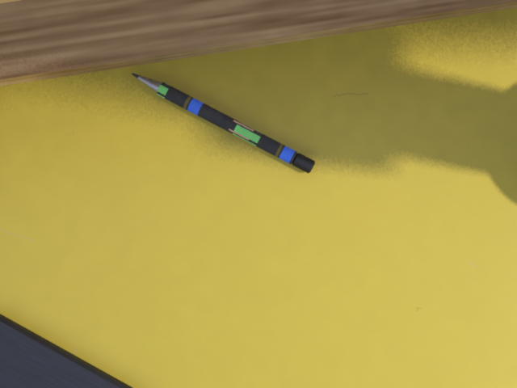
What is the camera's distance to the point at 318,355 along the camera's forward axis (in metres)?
0.54

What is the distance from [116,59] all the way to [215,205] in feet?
0.35

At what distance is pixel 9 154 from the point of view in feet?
1.80

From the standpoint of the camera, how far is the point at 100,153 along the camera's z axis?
0.55m

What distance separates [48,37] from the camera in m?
0.54

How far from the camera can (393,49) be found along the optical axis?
1.821 feet

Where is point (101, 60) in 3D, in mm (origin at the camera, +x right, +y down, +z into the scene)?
(-96, -81, 536)

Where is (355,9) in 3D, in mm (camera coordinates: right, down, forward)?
(59, -113, 539)

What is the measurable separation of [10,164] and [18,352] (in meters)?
0.12

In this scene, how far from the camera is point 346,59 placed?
1.819ft

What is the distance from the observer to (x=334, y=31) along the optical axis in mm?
546

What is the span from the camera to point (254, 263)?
54.5 centimetres

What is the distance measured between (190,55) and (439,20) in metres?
0.16

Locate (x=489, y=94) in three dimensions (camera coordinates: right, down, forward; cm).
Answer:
(14.5, -6.2, 55.3)

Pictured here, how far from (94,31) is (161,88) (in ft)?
0.17

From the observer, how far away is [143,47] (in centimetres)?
53.7

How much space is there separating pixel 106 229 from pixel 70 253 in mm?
26
